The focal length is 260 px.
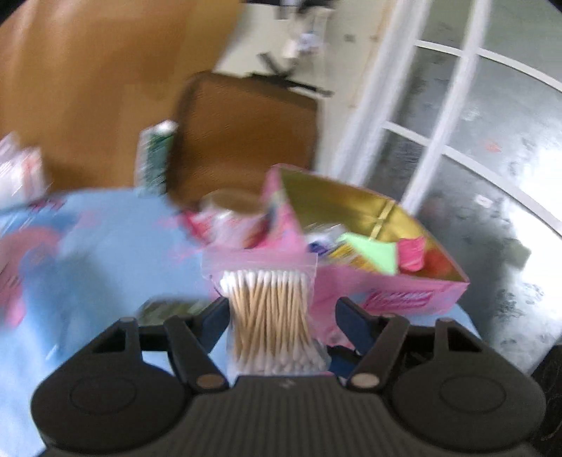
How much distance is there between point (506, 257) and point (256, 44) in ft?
2.191

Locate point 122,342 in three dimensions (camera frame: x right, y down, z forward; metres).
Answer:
(-0.061, 0.037, 0.078)

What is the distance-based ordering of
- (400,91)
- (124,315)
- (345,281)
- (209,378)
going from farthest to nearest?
(400,91) > (345,281) > (124,315) > (209,378)

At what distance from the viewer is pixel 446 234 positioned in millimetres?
507

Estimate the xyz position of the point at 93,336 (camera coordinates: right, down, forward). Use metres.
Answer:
(-0.166, 0.081, 0.168)

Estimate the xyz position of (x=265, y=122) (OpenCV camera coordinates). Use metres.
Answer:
(-0.046, -0.254, 0.519)

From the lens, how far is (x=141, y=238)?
30.2 cm

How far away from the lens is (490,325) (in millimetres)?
412

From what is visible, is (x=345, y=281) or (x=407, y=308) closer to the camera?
(x=345, y=281)

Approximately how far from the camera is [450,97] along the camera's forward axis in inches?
17.15

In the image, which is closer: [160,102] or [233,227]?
[233,227]

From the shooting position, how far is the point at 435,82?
0.491m

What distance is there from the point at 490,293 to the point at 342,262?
377mm

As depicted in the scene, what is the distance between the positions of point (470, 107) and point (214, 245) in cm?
58.8

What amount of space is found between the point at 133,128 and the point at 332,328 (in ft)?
1.551

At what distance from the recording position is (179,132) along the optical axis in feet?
1.435

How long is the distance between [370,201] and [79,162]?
0.622 metres

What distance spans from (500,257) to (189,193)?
0.632 m

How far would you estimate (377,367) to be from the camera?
6.4cm

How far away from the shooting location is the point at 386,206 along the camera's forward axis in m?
0.579

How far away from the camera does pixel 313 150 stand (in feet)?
2.081

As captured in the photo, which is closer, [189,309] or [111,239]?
[189,309]

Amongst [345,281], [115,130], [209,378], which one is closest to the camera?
[209,378]
